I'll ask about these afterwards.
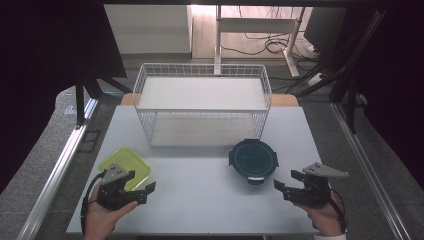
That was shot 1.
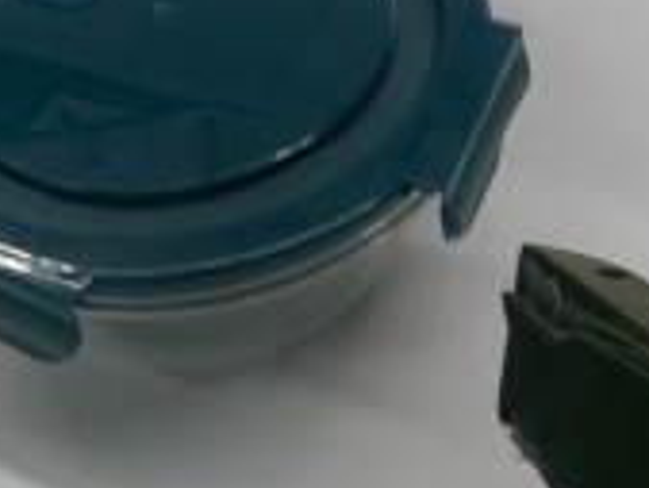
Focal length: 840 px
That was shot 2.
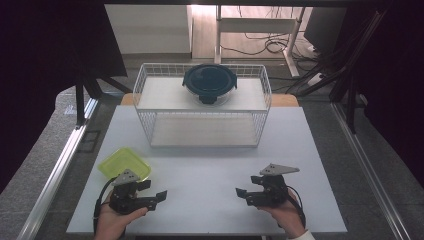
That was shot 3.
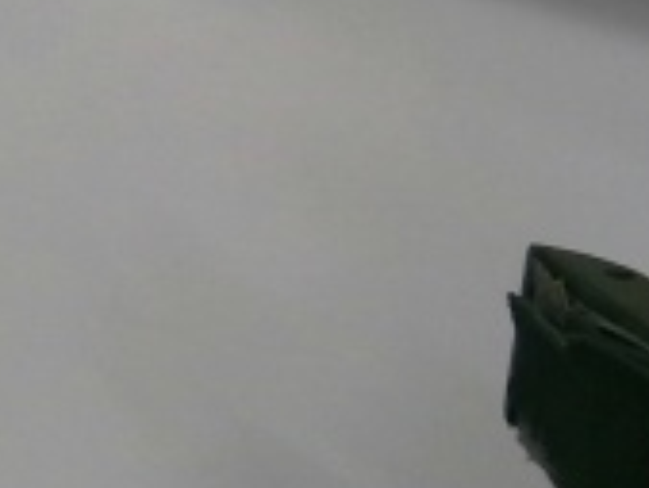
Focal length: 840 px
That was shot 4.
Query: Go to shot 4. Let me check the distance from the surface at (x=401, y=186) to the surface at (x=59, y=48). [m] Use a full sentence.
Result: Measured in 3D, the distance from the surface at (x=401, y=186) to the surface at (x=59, y=48) is 0.113 m.
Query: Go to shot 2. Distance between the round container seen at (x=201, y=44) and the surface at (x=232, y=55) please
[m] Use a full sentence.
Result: The vector from the round container seen at (x=201, y=44) to the surface at (x=232, y=55) has a length of 0.008 m.
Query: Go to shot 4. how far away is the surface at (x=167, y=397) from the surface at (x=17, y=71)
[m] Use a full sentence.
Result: The distance of the surface at (x=17, y=71) from the surface at (x=167, y=397) is about 0.118 m.
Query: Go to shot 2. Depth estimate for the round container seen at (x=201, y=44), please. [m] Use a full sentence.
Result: The distance between the lens and the round container seen at (x=201, y=44) is 0.194 m.
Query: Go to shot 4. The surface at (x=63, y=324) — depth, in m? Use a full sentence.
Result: Along the camera's viewing axis, the surface at (x=63, y=324) is 0.194 m out.
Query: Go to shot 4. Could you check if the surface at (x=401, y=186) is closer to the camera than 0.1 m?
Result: no
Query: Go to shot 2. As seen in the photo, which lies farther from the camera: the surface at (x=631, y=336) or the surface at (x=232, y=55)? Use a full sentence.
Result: Of the two, the surface at (x=631, y=336) and the surface at (x=232, y=55), the farther is the surface at (x=232, y=55).
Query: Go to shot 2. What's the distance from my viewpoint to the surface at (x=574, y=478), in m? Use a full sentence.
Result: The surface at (x=574, y=478) is at a depth of 0.093 m.
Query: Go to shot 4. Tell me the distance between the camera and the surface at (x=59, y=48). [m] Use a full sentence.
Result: Along the camera's viewing axis, the surface at (x=59, y=48) is 0.242 m out.
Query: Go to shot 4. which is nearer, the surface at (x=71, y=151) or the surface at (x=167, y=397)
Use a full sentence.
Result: Depth-wise, of the surface at (x=71, y=151) and the surface at (x=167, y=397), the nearer is the surface at (x=167, y=397).
